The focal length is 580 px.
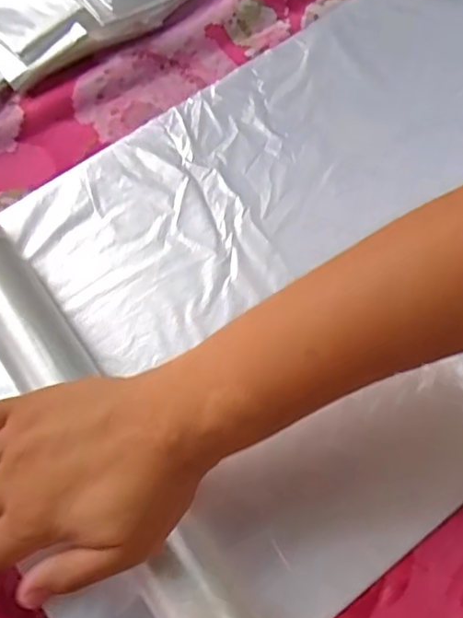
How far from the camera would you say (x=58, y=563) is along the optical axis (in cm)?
24.5

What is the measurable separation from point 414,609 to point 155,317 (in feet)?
0.694

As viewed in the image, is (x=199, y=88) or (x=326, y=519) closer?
(x=326, y=519)

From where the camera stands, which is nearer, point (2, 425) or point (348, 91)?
point (2, 425)

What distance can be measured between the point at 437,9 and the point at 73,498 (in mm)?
402

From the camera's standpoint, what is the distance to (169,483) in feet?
0.792

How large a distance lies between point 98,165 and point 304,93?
147 millimetres

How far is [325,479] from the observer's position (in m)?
0.307

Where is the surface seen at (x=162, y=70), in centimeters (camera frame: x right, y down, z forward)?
(-4.7, -16.3, 41.1)

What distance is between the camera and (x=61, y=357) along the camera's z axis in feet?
1.003

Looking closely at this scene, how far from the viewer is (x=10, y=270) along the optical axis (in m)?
0.326

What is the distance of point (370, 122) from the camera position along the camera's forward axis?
1.293 ft

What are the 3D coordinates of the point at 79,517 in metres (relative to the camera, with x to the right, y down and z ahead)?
(-0.062, 0.086, 0.236)

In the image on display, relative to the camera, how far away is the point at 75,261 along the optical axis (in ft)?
1.195

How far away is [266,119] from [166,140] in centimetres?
6.8

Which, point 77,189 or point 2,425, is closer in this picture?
point 2,425

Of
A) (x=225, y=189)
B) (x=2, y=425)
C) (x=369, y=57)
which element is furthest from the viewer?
(x=369, y=57)

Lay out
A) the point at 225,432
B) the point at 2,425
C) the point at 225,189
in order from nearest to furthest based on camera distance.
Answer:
1. the point at 225,432
2. the point at 2,425
3. the point at 225,189

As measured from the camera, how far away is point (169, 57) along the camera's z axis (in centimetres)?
41.3

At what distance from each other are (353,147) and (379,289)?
7.47 inches

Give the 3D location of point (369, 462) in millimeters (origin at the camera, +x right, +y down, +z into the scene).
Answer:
(75, 84, 310)

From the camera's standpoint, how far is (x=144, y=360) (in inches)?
13.25

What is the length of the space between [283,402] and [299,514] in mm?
99
